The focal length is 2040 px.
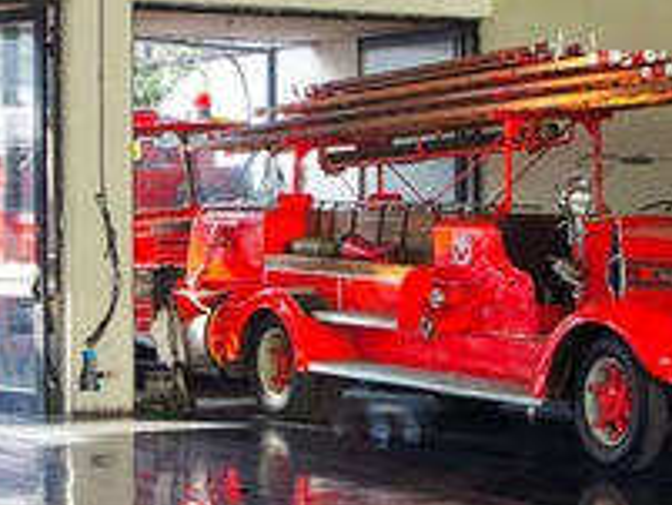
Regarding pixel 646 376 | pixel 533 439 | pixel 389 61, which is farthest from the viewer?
pixel 389 61

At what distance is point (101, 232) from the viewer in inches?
615

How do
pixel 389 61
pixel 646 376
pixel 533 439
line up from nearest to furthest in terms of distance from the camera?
pixel 646 376, pixel 533 439, pixel 389 61

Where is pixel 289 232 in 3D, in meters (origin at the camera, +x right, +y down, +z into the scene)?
(-0.36, -0.16, 15.74)

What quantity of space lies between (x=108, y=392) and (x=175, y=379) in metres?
0.65

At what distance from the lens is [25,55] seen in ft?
51.4

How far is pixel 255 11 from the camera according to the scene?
651 inches

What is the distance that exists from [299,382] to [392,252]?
3.97ft

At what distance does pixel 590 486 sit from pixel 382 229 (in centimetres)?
385

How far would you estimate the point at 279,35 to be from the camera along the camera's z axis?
19753mm

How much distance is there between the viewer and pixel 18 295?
15650 millimetres

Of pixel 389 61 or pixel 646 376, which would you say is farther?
pixel 389 61

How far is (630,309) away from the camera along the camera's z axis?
1182cm

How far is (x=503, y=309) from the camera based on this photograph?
1302 centimetres

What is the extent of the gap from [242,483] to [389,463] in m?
1.37

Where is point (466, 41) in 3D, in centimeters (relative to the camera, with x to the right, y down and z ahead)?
(113, -183, 1767)

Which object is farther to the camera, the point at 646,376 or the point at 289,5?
the point at 289,5

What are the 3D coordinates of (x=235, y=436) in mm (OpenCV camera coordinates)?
(-696, 1271, 14148)

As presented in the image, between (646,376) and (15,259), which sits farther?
(15,259)

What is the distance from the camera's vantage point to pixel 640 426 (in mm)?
11735

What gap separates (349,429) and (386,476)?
8.88 ft

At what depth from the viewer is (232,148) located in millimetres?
16711

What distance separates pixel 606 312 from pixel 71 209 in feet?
16.8
